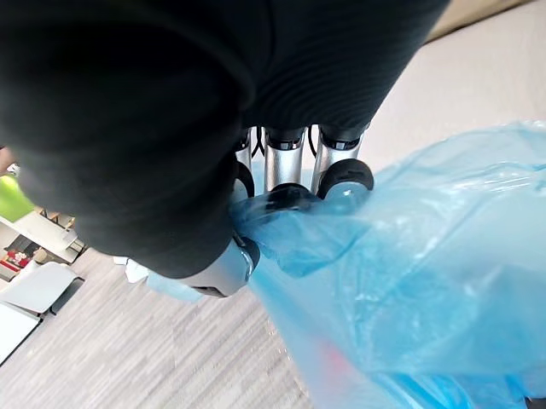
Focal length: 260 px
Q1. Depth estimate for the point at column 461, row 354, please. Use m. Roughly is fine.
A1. ~0.13 m

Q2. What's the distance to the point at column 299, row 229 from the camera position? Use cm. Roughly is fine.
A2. ~12 cm

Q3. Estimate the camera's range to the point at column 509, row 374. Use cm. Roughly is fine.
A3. ~13 cm

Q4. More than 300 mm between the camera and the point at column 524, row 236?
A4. no

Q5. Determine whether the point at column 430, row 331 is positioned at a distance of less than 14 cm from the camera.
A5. yes

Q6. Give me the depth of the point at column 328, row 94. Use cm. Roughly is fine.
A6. ~6 cm

